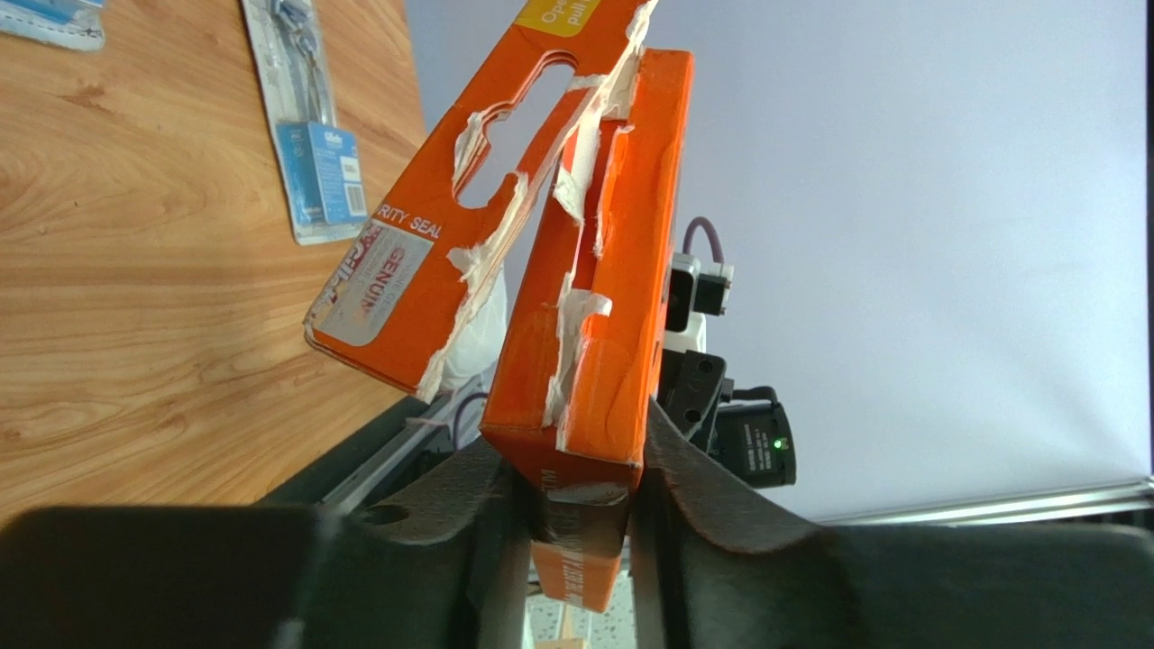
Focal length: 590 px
- the orange cardboard razor box at <574, 381> width: 2.4 centimetres
- longest side of the orange cardboard razor box at <574, 381>: 11.4 centimetres
- the orange cardboard razor box at <574, 381> observed depth: 8.9 centimetres
